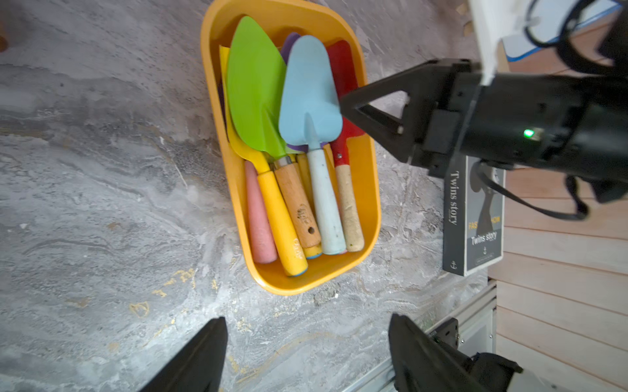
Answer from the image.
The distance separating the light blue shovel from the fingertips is 17.6 cm.
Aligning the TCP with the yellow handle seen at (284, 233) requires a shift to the left.
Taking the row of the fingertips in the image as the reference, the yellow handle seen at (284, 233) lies above it.
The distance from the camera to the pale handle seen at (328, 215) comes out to 22.3 cm.
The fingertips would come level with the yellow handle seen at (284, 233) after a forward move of 11.5 cm.
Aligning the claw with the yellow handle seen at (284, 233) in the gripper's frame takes 2.3 cm to the left and 3.5 cm down.
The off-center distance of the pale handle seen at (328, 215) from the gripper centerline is 2.0 cm to the right.
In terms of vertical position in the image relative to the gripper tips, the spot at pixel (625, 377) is further down.
